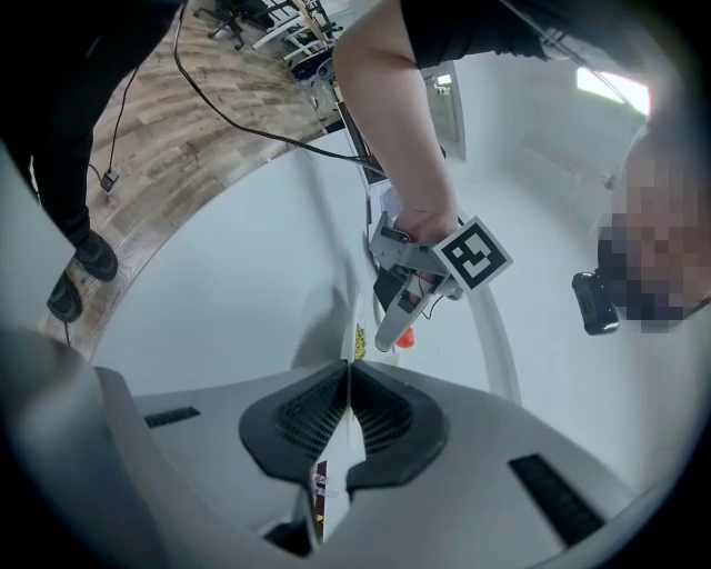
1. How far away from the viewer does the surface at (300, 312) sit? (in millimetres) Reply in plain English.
Relative to the camera, the surface at (300, 312) sits at a depth of 141 millimeters.
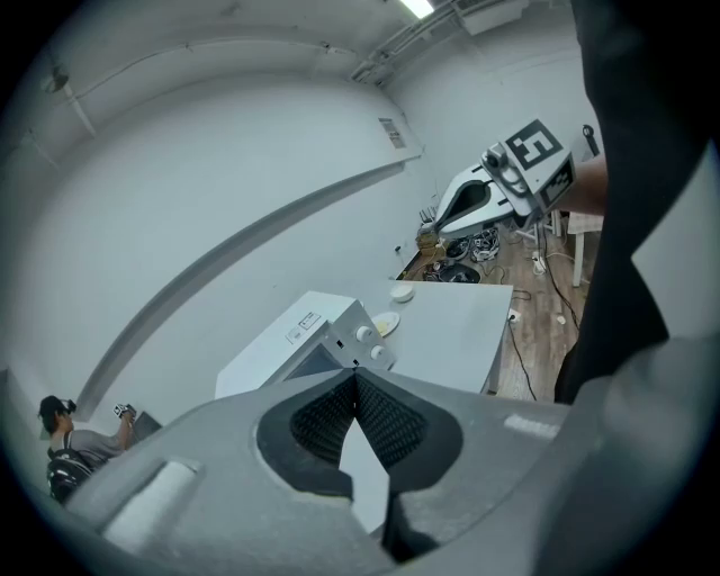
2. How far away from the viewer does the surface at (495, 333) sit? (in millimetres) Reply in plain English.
Relative to the camera, the surface at (495, 333) sits at a depth of 374 millimeters.
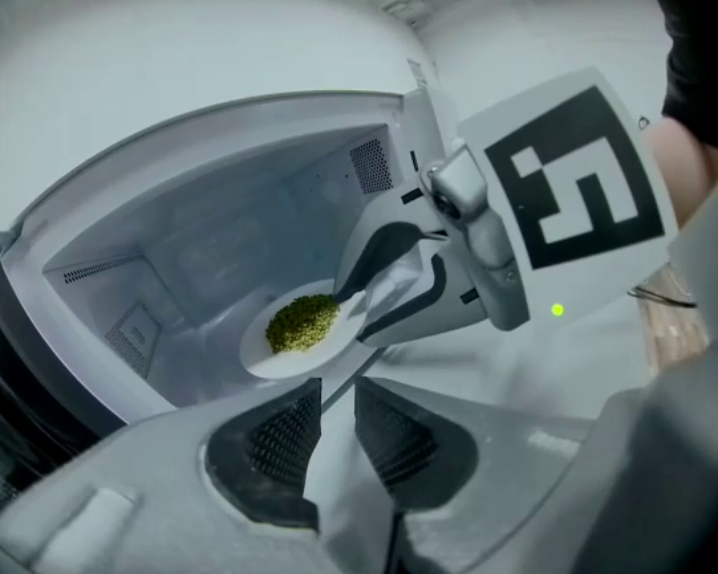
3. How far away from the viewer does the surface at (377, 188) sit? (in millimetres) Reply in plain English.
Relative to the camera, the surface at (377, 188) sits at a depth of 212 millimeters.
